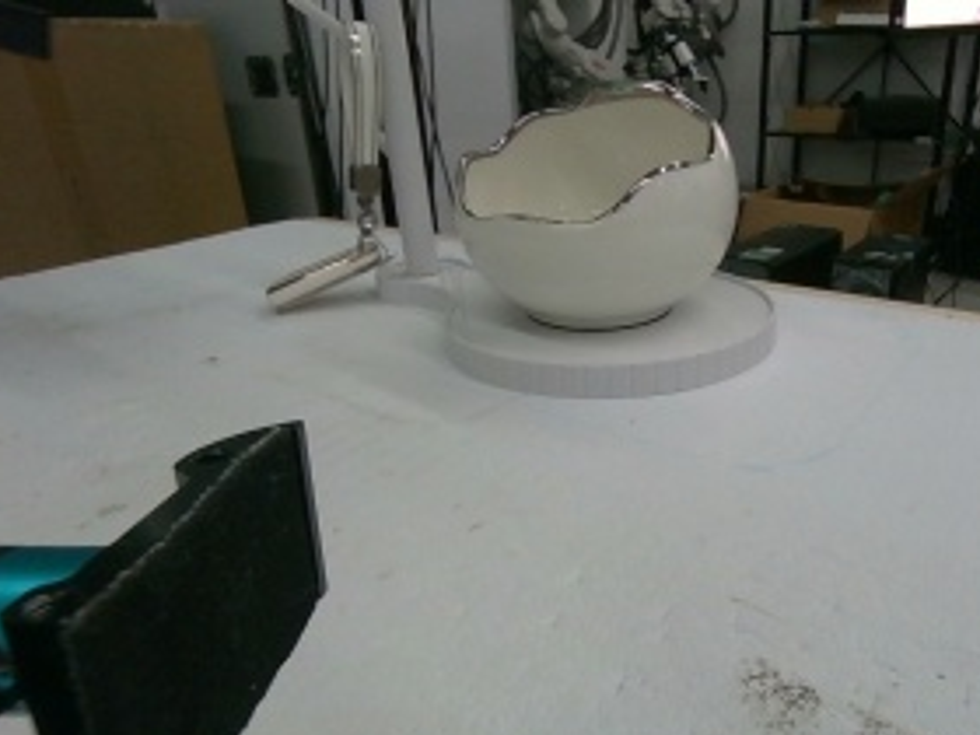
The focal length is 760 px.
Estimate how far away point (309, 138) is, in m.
1.884
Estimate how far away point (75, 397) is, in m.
0.351
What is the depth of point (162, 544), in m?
0.066
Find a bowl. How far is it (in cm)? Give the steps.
Position in the image: (558, 257)
Opposite edges: (471, 255), (734, 172)
Apparent size = sqrt((734 - 471)^2 + (255 - 172)^2) = 276 px
Physical size: about 12.4 cm
Depth = focal length * physical size / apparent size = 760 * 12.4 / 276 = 34.1 cm
